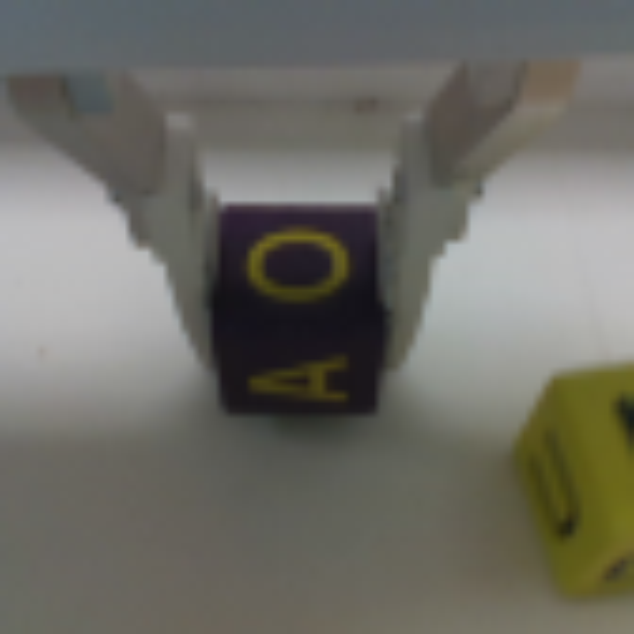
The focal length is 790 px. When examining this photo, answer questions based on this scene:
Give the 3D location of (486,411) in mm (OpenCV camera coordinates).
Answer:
(42, 24, 204)

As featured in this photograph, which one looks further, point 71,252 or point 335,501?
point 71,252

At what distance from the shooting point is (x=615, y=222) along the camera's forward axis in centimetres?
24.1

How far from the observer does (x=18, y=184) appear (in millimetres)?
237

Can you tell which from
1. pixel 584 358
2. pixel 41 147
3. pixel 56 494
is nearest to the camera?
pixel 56 494

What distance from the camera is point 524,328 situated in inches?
8.61

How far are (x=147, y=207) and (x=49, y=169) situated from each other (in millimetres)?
110

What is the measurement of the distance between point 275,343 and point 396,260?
34mm

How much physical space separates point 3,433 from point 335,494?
0.268 feet

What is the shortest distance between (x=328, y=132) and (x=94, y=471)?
0.426ft

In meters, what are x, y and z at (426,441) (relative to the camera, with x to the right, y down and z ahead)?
(0.025, 0.031, 0.198)

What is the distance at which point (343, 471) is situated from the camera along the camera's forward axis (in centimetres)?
19.3

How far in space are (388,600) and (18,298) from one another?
0.407 ft

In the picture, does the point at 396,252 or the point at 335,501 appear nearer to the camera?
the point at 396,252

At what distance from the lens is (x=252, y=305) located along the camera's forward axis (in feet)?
0.57

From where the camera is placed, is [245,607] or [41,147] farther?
[41,147]

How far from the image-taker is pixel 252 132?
25.4 centimetres

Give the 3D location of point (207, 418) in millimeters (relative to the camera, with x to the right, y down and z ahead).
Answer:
(-29, 25, 199)

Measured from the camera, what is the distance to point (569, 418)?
0.16 m

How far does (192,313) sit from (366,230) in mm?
44

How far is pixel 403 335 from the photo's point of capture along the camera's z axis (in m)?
0.19

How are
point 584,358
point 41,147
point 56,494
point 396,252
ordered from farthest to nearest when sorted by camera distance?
point 41,147
point 584,358
point 56,494
point 396,252

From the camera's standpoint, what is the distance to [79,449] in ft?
0.63
